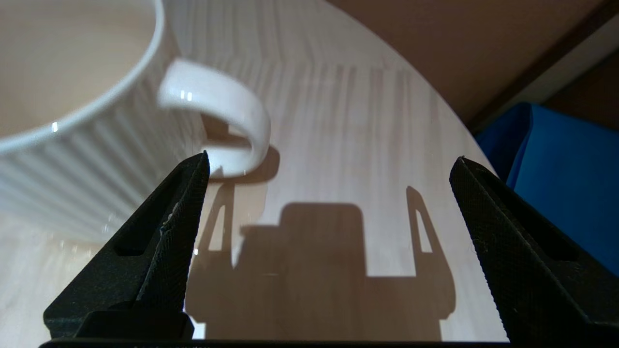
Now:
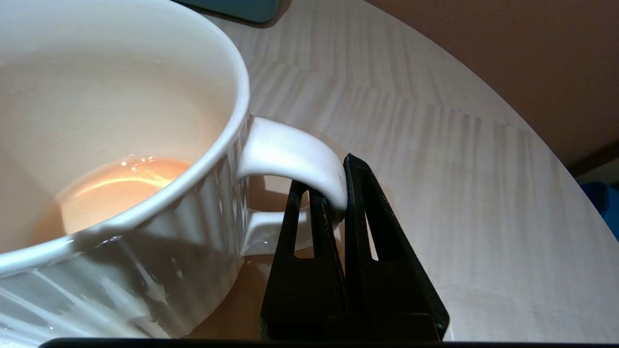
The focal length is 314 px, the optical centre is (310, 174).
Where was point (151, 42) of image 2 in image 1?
out of view
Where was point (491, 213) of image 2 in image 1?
[361, 165]
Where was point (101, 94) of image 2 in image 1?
out of view
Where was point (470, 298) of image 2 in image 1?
[333, 254]
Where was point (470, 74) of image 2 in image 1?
[348, 21]
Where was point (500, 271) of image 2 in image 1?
[366, 221]
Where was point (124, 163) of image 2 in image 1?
out of view
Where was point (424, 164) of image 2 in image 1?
[291, 129]
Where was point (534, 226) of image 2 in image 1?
[406, 169]
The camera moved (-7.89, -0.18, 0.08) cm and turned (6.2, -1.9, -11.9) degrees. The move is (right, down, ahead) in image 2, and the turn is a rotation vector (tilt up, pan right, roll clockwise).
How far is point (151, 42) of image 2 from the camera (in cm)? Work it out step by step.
In image 1: out of view, so can't triangulate
Depth ≈ 11.0 cm
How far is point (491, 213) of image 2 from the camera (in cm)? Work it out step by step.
In image 1: (361, 165)
Lens distortion: small
With the camera's turn undone = (361, 165) rotated by (-6.2, 1.9, 11.9) degrees = (369, 211)
Shift in x = 369 - 491 = -122 px
Pixels from centre = 369 - 310 = 59 px
Depth = (focal length * move right - pixels from centre * move ahead) / shift = (314 * (-7.89) - 59 * 0.08) / (-122) = (-2477.46 - 4.72) / (-122) = -2482.18 / (-122) = 20.3 cm
